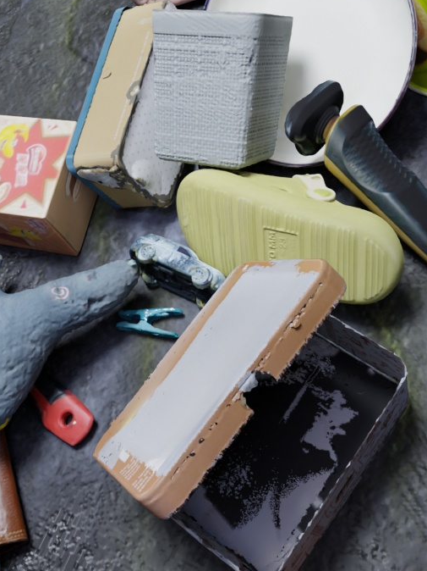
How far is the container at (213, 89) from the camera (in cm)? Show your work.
Endpoints: (221, 12), (221, 169)
Physical size ≈ 12.4 cm
Apparent size = 169 - 12 = 157 px
Focal length ≈ 780 px
Depth = focal length × physical size / apparent size = 780 × 12.4 / 157 = 61.6 cm
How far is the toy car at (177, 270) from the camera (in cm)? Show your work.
Endpoints: (129, 250), (219, 287)
Physical size ≈ 7.9 cm
Apparent size = √((219 - 129)² + (287 - 250)²) = 97 px
Depth = focal length × physical size / apparent size = 780 × 7.9 / 97 = 63.5 cm
